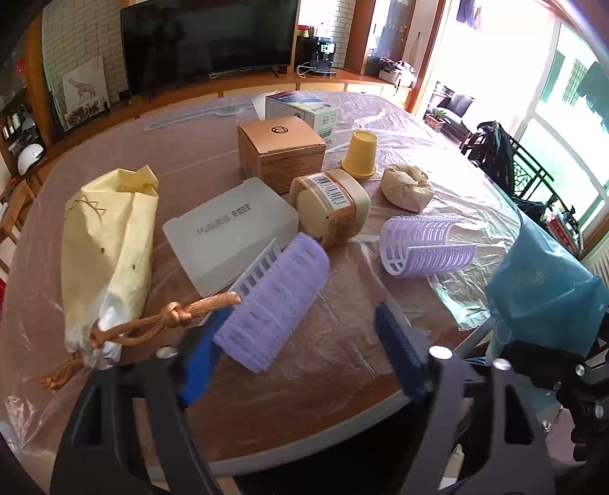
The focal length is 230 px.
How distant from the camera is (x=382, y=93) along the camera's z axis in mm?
1819

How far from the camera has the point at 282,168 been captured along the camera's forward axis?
0.168 m

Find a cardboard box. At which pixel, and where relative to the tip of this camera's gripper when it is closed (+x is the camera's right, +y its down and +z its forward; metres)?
[282,152], offset (-0.013, -0.104, 0.025)

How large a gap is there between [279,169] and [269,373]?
0.137 m

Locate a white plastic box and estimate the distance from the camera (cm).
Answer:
(232,229), 13.3 cm

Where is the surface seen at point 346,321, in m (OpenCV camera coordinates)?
(0.027, 0.042, 0.132)

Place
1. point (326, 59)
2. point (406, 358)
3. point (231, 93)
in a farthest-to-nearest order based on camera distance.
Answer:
point (326, 59) > point (231, 93) > point (406, 358)

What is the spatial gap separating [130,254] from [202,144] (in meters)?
0.178

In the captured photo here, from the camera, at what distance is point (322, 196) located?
127mm

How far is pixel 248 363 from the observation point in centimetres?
7.4

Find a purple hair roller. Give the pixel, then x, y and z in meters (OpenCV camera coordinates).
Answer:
[274, 301], at (-0.010, 0.020, 0.087)

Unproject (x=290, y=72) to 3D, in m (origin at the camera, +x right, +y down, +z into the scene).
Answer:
(-0.084, -1.418, 1.474)

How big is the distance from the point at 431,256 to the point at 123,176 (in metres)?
0.208

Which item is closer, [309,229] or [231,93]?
[309,229]

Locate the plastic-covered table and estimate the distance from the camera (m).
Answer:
[343,362], 0.118 m

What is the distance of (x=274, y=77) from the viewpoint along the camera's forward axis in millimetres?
1375

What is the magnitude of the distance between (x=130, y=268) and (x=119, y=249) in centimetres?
1.1

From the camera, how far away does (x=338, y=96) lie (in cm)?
36.7

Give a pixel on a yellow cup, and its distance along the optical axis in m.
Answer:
[362, 154], 0.194 m

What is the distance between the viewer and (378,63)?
1.745m

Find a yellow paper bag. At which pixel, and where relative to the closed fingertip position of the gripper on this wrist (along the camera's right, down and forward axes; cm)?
(107, 236), offset (-9.6, -4.1, -4.5)

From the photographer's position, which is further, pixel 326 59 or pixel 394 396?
pixel 326 59

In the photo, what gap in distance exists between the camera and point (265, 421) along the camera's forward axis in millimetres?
95
